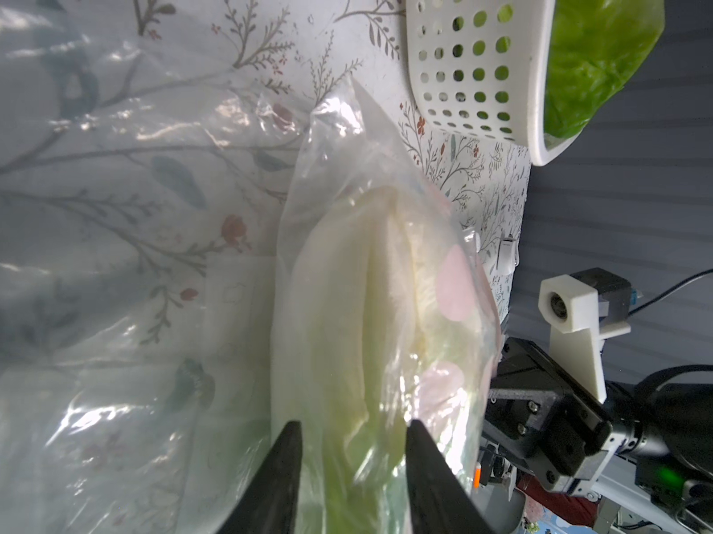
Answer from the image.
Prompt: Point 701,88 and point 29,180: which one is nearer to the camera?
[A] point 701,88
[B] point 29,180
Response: B

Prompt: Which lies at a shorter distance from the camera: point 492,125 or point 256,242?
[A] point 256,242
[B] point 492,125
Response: A

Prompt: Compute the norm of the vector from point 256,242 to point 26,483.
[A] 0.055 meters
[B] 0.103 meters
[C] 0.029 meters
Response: B

